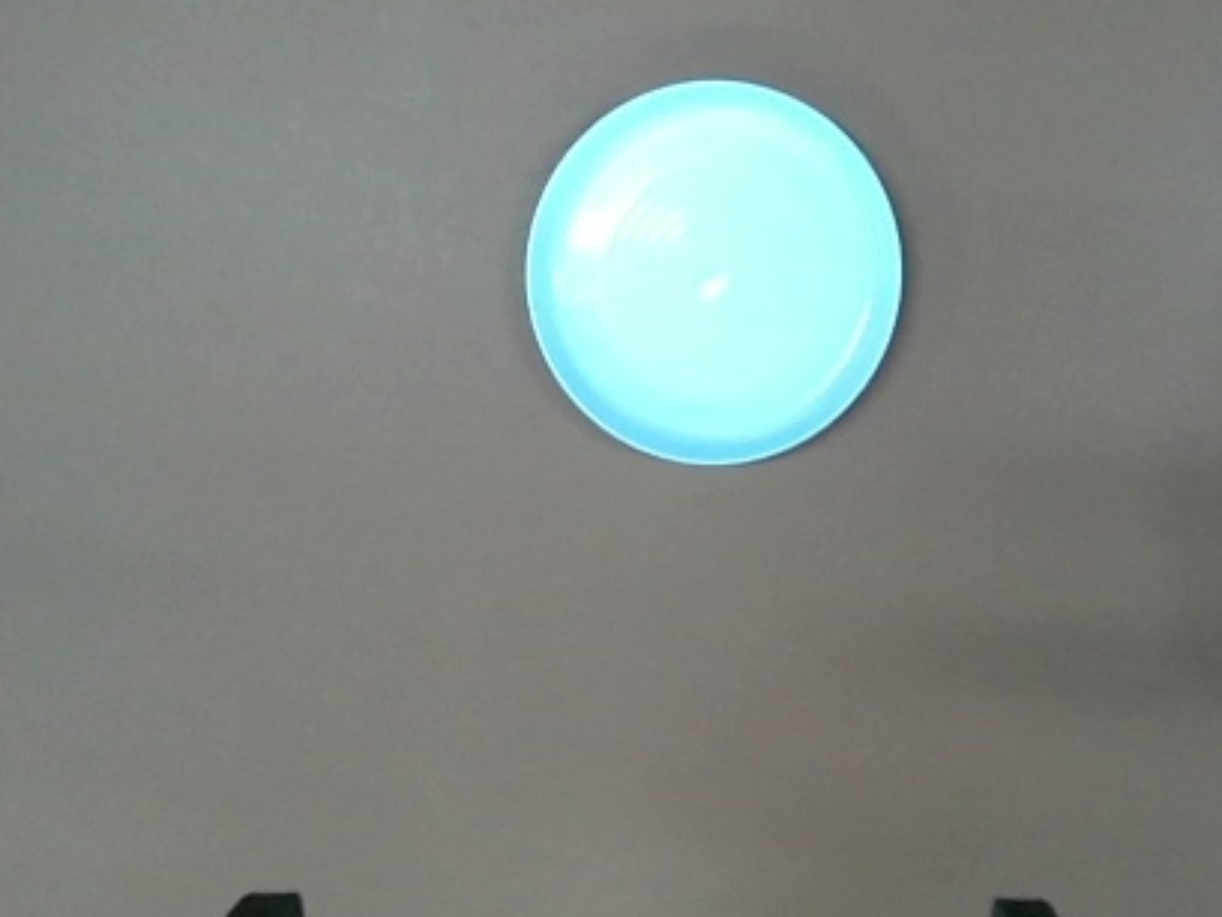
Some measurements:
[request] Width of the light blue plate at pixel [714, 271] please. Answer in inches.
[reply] The span of the light blue plate at pixel [714, 271] from edge to edge is 7.3 in.
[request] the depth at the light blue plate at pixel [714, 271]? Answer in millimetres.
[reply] Seen from the camera, the light blue plate at pixel [714, 271] lies at a depth of 588 mm.
